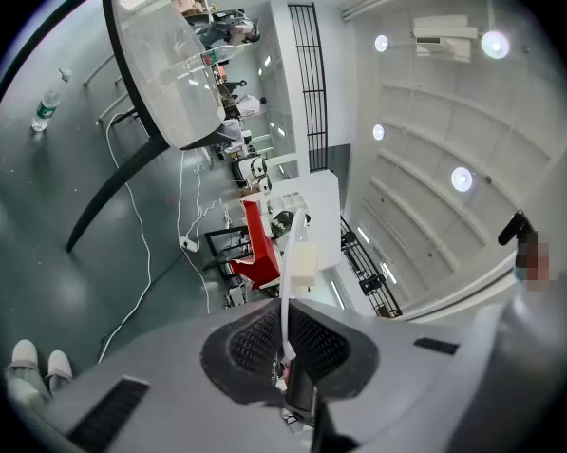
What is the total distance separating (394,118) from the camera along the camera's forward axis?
3529 millimetres

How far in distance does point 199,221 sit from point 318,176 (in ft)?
15.106

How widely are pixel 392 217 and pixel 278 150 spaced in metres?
5.725

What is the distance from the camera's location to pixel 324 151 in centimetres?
557.4

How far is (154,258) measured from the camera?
33.05 inches

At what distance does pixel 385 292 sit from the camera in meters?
4.299

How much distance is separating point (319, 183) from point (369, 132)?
315.7 centimetres

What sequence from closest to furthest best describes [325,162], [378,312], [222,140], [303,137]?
[222,140]
[378,312]
[303,137]
[325,162]

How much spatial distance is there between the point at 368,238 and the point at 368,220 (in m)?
0.907

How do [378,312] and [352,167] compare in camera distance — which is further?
[352,167]

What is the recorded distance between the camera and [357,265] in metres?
4.942

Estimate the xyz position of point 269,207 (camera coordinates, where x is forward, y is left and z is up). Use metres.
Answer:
(4.142, 0.414, 0.554)

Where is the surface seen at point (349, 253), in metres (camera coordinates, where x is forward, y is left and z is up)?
(5.265, -2.554, -1.035)

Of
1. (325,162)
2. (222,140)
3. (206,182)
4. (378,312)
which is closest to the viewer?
(222,140)

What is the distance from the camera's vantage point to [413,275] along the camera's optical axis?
13.826 ft

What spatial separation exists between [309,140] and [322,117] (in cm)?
99.7

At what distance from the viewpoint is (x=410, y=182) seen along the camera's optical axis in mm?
4055

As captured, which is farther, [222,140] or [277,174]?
[277,174]

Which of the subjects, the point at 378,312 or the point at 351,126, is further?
the point at 351,126

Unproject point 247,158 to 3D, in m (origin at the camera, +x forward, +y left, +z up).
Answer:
(4.453, 1.198, 2.285)

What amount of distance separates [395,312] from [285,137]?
25.188ft

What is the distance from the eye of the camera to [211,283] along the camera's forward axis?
1541 millimetres

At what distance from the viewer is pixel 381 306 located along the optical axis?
151.94 inches
